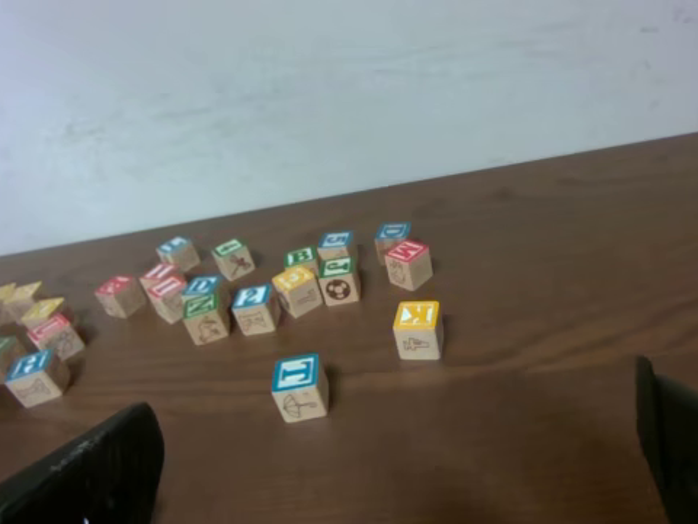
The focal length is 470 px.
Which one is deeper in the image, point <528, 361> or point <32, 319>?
Point <32, 319>
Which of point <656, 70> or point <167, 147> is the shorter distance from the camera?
Point <656, 70>
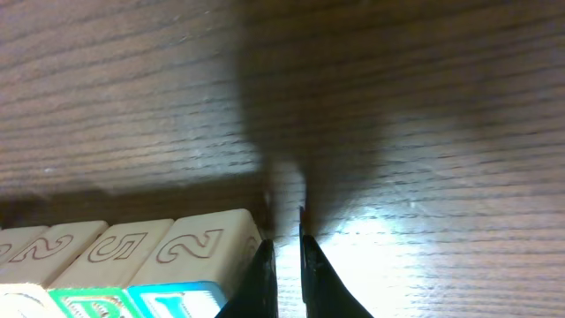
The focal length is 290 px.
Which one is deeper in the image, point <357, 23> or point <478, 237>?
Point <478, 237>
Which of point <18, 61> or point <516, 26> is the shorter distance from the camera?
Point <516, 26>
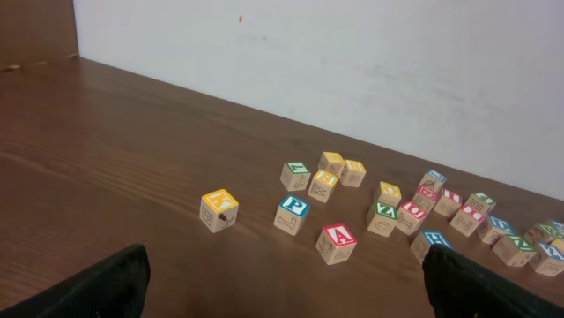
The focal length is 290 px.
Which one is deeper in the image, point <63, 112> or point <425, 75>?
Point <425, 75>
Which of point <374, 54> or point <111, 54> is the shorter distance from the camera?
Point <374, 54>
